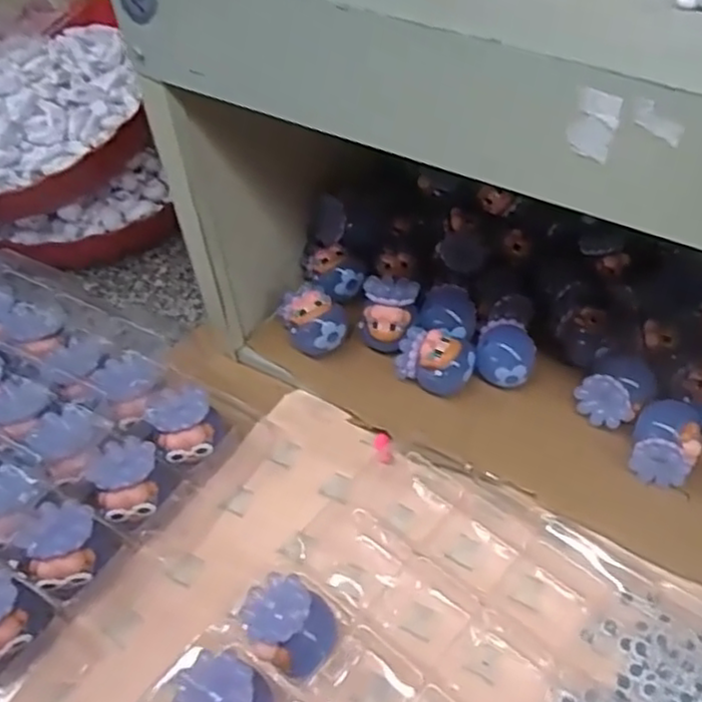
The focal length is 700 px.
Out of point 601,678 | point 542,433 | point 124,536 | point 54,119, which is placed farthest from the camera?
point 54,119

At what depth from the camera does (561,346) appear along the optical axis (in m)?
0.481

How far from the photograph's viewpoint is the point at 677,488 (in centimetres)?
41.5

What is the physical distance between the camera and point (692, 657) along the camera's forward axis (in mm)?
357

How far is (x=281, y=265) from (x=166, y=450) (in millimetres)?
161

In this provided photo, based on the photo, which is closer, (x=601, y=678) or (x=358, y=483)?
(x=601, y=678)

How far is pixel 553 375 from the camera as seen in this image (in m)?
0.481

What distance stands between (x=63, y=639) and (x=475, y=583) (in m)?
0.226

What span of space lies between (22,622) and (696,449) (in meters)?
0.382

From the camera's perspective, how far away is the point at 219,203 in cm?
44.1

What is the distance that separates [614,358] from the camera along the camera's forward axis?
46.1cm

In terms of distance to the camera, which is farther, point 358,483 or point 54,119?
point 54,119

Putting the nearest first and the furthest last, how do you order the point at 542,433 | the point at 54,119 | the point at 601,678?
1. the point at 601,678
2. the point at 542,433
3. the point at 54,119

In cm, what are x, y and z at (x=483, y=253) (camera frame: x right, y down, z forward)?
(10.1, -7.3, 52.1)

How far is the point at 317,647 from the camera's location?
0.358 m

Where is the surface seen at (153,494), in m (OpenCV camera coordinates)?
(-0.111, 0.084, 0.420)

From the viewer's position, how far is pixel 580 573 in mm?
357

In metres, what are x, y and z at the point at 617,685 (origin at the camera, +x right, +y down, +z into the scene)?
(0.141, 0.178, 0.355)

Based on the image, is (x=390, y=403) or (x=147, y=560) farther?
(x=390, y=403)

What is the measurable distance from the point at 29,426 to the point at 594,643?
0.351 meters

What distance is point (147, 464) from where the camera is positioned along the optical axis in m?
0.415

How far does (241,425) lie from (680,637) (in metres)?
0.293

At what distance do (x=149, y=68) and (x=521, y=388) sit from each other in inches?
11.72
